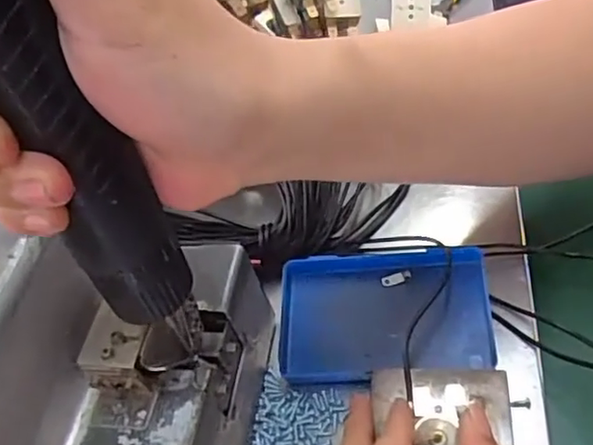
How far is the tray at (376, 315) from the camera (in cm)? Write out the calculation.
Edge pixels: (279, 326), (490, 306)
True span: about 11.8 cm
Span in the image = sqrt((490 - 279)^2 + (326 - 306)^2) = 212 px
Focal length: about 590 px
Distance from the camera = focal length * true span / span in the image = 590 * 11.8 / 212 = 32.8 cm
